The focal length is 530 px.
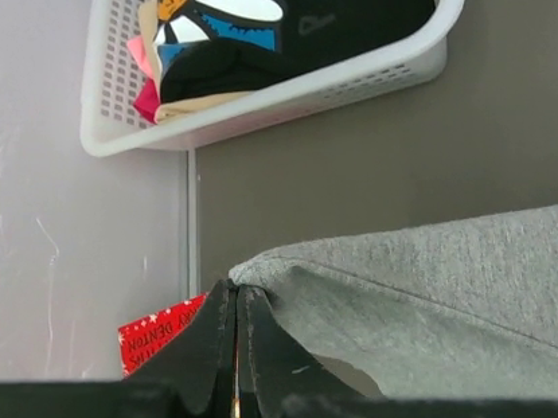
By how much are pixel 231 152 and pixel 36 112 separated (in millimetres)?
184

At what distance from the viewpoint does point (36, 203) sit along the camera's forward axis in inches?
17.42

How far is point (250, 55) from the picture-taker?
0.40 meters

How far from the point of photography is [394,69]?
0.37 metres

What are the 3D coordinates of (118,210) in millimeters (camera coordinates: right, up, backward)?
(-163, -1, -522)

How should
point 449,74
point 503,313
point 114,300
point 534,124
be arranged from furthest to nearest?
point 114,300 > point 449,74 > point 534,124 > point 503,313

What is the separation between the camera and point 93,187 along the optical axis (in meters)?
0.50

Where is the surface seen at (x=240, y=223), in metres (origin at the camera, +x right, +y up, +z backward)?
(-0.037, -0.014, -0.489)

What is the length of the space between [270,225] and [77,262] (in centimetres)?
18.1

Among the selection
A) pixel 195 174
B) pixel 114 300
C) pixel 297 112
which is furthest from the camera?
pixel 195 174

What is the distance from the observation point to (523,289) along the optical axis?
275mm

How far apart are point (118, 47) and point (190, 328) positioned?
48.4 cm

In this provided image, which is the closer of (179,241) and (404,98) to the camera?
(404,98)

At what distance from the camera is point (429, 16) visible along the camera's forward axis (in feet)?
1.28

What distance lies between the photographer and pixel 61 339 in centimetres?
43.7

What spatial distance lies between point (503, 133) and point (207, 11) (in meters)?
0.25

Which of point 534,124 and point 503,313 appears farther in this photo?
point 534,124

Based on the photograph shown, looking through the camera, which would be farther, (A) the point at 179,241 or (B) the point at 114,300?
(A) the point at 179,241

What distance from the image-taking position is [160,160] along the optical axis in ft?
1.93

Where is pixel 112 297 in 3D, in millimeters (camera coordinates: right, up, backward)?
(-161, -85, -492)

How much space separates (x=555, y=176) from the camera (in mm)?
358

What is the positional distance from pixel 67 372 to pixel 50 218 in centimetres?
13.6

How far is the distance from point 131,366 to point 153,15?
1.097 feet
